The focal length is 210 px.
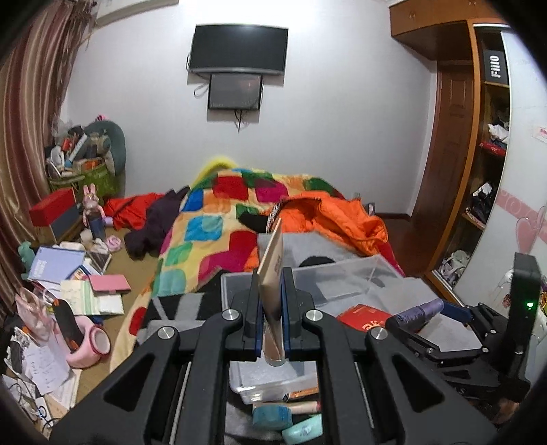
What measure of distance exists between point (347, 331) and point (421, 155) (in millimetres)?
2622

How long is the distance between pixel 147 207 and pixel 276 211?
0.76m

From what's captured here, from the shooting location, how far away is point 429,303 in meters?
0.18

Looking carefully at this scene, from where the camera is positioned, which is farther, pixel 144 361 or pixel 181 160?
pixel 181 160

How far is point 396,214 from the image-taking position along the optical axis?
88.53 inches

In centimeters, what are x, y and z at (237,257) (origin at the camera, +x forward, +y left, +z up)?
(54.2, 9.5, -9.6)

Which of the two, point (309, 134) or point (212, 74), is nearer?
point (212, 74)

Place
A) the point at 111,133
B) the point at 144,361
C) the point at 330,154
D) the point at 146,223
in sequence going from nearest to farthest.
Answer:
the point at 144,361
the point at 146,223
the point at 111,133
the point at 330,154

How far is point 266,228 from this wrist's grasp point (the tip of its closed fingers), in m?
0.54

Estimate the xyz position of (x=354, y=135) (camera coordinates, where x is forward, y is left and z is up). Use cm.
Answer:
(171.8, -73.6, 78.6)

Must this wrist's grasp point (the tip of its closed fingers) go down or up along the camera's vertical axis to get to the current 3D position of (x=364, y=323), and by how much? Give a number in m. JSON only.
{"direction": "down", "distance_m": 0.099}

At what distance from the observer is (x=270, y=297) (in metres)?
0.09

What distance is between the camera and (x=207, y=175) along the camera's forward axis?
168.6cm

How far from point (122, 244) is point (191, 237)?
49.0cm

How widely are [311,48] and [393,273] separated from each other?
1.82m

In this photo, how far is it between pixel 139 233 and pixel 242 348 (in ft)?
2.97

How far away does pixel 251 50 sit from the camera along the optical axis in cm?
120.1

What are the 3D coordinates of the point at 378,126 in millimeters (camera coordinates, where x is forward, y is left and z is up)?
(1698, -1009, 911)

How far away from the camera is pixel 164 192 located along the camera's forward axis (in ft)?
5.50

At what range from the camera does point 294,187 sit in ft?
3.24

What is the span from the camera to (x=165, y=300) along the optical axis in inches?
11.31

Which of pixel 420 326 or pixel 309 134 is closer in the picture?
pixel 420 326

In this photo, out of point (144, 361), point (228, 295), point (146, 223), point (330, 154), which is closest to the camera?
point (144, 361)

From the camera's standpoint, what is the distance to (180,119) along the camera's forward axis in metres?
1.42

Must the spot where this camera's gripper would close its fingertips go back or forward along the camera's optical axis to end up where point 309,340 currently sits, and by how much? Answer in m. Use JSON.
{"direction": "back", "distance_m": 0.063}

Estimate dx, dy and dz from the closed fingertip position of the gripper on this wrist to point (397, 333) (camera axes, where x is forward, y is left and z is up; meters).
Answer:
(0.022, -0.117, -0.071)

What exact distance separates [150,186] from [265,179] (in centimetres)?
126.2
